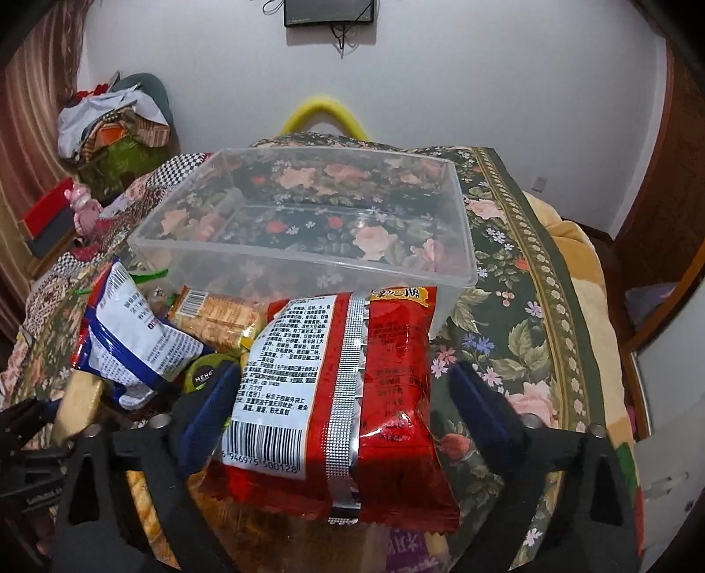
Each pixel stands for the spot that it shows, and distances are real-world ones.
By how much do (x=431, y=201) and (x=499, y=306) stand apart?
12.7 centimetres

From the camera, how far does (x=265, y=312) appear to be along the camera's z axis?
181 mm

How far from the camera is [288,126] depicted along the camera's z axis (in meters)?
1.186

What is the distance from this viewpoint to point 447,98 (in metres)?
0.999

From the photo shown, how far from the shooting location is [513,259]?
243 millimetres

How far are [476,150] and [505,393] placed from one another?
519mm

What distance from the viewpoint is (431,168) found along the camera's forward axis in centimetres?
23.3

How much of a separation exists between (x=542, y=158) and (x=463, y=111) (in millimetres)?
557

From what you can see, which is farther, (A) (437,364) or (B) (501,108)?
(B) (501,108)

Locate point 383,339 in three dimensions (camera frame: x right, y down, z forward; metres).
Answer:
(0.015, 0.018, 0.103)

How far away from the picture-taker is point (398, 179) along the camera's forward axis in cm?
25.3

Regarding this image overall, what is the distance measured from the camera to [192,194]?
23.1 cm

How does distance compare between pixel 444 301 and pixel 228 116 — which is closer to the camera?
pixel 444 301

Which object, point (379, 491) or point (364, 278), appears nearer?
point (379, 491)

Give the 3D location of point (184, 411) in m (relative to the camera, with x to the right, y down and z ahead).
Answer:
(-0.050, 0.037, 0.069)

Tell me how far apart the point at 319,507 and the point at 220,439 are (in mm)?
42

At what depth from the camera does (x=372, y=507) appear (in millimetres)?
67

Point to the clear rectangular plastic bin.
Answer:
(463, 265)
